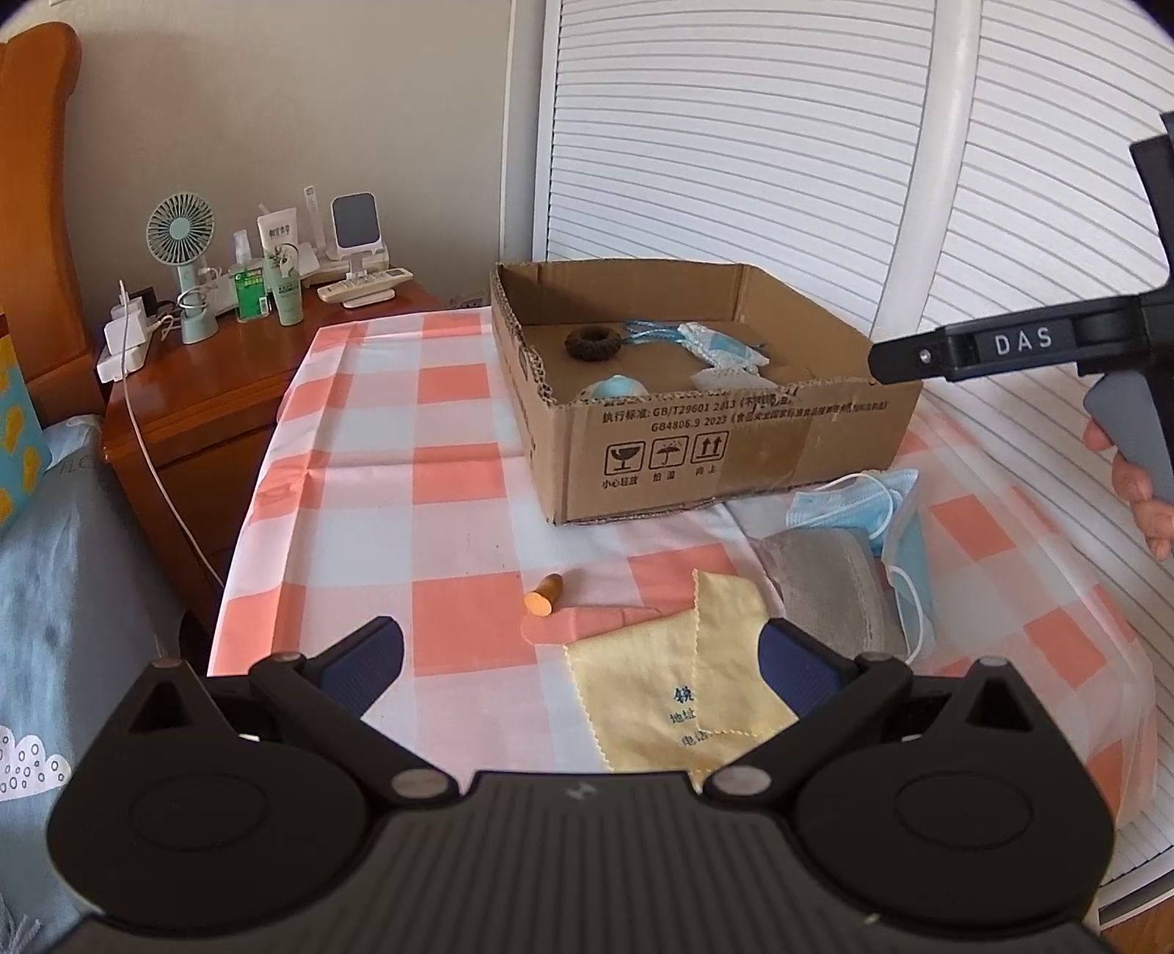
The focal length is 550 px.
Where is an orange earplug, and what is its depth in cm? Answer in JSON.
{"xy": [544, 593], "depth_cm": 25.1}
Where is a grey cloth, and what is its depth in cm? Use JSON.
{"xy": [829, 588], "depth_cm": 24.9}
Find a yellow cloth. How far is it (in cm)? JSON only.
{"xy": [675, 683], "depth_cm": 22.6}
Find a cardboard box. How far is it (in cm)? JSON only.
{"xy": [734, 456], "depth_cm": 29.5}
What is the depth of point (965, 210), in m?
0.384
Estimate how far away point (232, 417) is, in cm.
51.0
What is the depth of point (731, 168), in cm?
62.9
